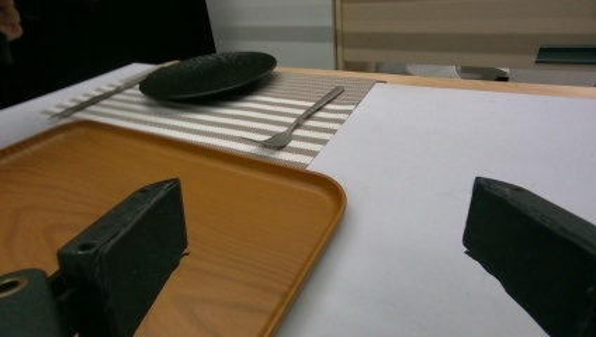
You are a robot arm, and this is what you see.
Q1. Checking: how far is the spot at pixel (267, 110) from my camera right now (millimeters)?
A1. 376

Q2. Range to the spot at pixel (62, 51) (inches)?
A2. 39.9

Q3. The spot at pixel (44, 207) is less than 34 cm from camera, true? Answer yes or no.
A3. yes

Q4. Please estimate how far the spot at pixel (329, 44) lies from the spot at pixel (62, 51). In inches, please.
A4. 41.7

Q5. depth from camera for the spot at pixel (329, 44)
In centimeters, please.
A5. 145.8

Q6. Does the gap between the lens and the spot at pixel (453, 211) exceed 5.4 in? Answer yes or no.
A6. yes

